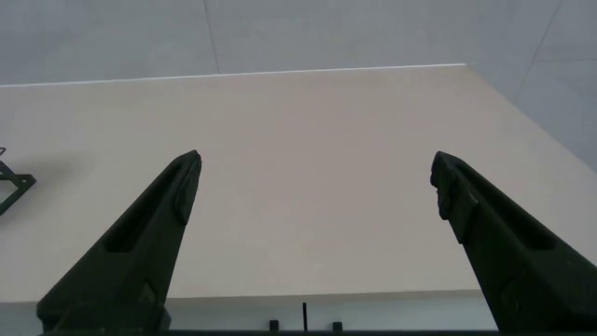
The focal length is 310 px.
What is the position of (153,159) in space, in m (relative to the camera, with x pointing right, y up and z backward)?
(-0.226, 0.017, -0.475)

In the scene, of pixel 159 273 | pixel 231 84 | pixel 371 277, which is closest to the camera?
pixel 159 273

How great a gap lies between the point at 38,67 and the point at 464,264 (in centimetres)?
101.0

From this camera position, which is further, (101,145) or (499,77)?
(499,77)

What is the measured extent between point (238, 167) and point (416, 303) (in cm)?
29.5

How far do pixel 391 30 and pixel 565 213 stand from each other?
1.699ft

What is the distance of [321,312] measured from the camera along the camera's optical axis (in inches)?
13.70

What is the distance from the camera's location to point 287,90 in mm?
615

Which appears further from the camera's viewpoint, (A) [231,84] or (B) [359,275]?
(A) [231,84]

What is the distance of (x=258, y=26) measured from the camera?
2.280 feet

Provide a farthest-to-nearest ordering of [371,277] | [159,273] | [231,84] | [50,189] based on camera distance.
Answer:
1. [231,84]
2. [50,189]
3. [371,277]
4. [159,273]

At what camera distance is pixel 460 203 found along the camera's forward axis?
0.104 m

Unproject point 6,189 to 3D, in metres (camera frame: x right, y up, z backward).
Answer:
(-0.426, -0.028, -0.440)

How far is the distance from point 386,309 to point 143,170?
0.389 m

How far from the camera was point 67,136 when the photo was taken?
1.746 ft

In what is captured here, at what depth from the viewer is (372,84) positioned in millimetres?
626

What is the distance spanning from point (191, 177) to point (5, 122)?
70.3cm

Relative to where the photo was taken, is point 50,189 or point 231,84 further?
point 231,84

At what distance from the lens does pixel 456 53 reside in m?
0.735

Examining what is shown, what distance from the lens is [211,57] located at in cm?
74.5

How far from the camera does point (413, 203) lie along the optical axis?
0.401 m

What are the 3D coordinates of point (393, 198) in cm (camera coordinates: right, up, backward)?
(13.0, -3.9, -40.9)

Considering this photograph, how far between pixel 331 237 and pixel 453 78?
0.480m
